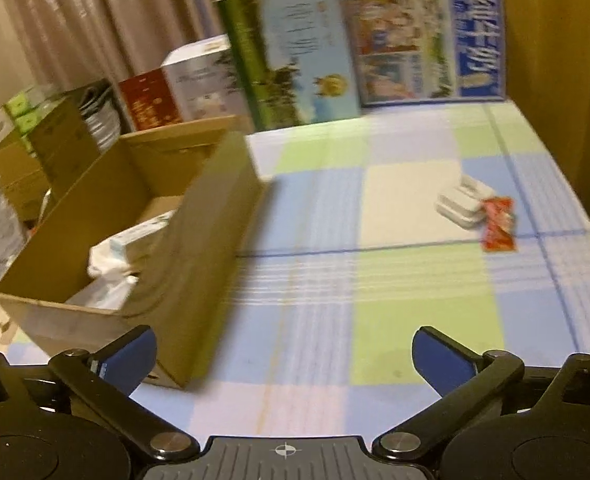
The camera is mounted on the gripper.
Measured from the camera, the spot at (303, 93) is 66.1 centimetres away.
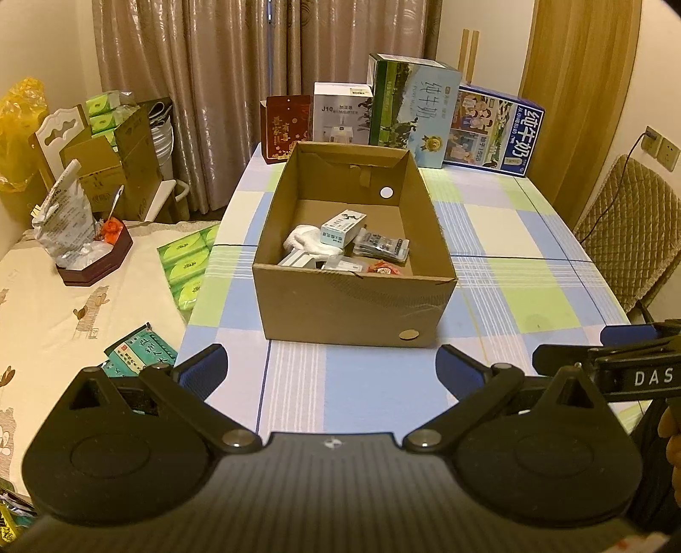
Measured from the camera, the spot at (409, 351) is 39.1 centimetres away.
